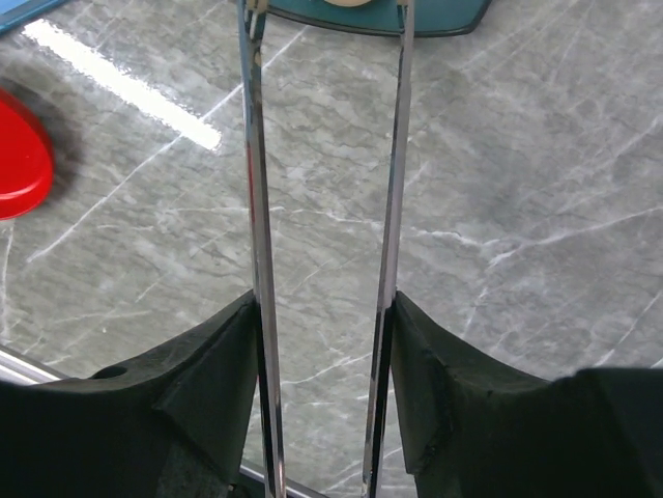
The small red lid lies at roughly 11.2 in from the camera.
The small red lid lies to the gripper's left.
